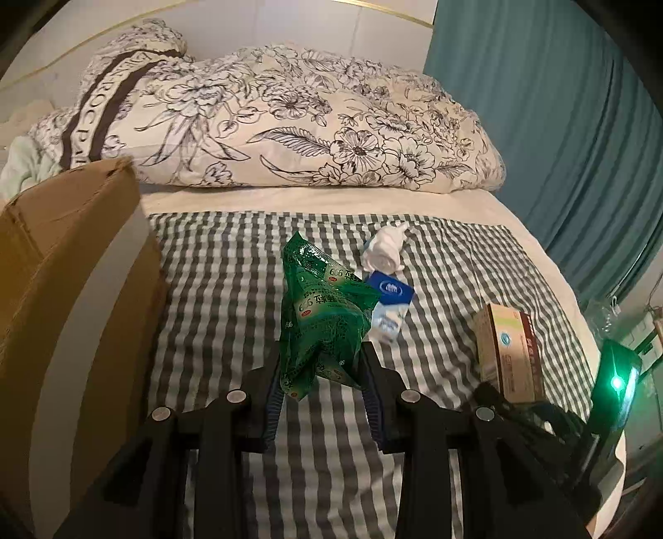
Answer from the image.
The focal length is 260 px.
closest to cam between the spot at (331, 429) and the spot at (436, 417)? Reply in plain English. -> Comparing the spot at (331, 429) with the spot at (436, 417), the nearer to the camera is the spot at (436, 417).
closest to cam between the spot at (179, 367) and the spot at (385, 258)? Reply in plain English. -> Comparing the spot at (179, 367) with the spot at (385, 258), the nearer to the camera is the spot at (179, 367).
closest to cam between the spot at (244, 362) and the spot at (302, 98)? Reply in plain English. -> Comparing the spot at (244, 362) with the spot at (302, 98), the nearer to the camera is the spot at (244, 362).
What's the camera depth reading for the spot at (433, 195) (centimeters)? Roughly is fine. Reply in plain English. -> In this image, the depth of the spot at (433, 195) is roughly 49 cm.
Estimate the true distance between the spot at (433, 195) and the spot at (179, 367). Answer in centimeters. Roughly is fine. Reply in plain English. -> The distance of the spot at (433, 195) from the spot at (179, 367) is about 54 cm.
